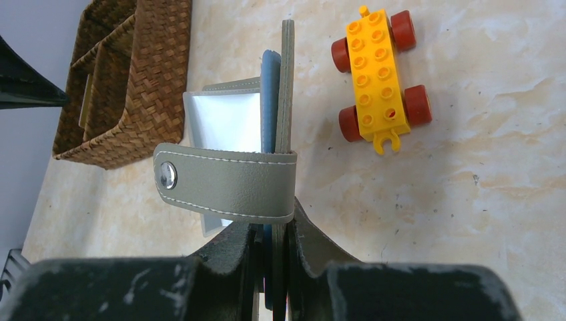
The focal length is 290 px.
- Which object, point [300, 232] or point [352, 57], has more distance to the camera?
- point [352, 57]
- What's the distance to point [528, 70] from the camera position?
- about 7.1 inches
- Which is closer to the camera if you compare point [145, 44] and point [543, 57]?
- point [543, 57]
